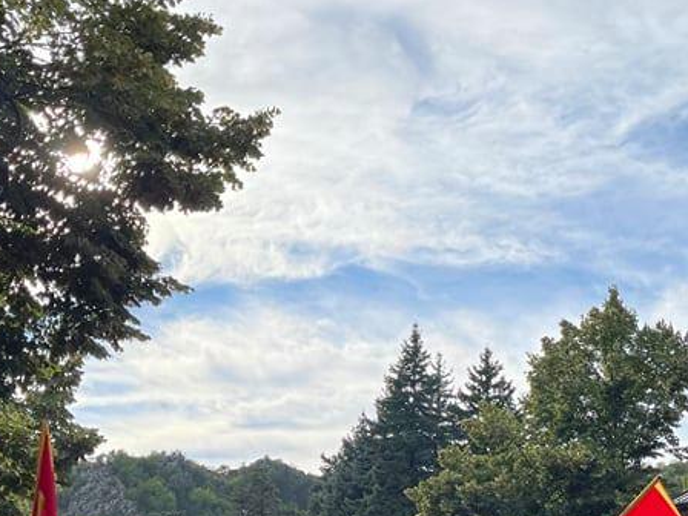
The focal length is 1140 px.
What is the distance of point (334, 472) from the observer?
219ft

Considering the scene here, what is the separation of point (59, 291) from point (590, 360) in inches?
1240

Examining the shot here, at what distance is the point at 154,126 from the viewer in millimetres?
15413

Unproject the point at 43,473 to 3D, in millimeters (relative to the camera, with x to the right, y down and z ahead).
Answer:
(-2378, 1714, 9026)

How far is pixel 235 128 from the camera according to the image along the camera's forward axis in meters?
16.2

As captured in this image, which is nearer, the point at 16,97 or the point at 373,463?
the point at 16,97

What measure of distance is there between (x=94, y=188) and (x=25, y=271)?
66.1 inches

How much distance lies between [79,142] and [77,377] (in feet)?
33.4

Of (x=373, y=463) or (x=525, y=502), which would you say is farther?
(x=373, y=463)

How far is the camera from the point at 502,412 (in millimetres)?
46410

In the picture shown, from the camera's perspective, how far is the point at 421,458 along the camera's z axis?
65.0 m

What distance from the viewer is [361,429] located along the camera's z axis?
67.8m

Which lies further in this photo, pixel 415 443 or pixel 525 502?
pixel 415 443

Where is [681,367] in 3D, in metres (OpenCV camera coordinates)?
(13.08, 4.25, 43.54)

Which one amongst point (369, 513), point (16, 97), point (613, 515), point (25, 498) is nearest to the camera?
point (16, 97)

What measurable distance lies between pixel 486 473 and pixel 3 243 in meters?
29.9

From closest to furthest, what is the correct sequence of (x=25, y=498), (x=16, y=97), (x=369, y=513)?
(x=16, y=97) < (x=25, y=498) < (x=369, y=513)

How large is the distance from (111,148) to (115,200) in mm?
871

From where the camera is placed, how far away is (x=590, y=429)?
43.3 m

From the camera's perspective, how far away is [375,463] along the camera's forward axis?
210 ft

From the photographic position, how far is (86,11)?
1531cm

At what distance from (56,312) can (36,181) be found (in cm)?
205

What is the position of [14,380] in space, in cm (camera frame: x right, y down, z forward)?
(-481, 180, 1681)
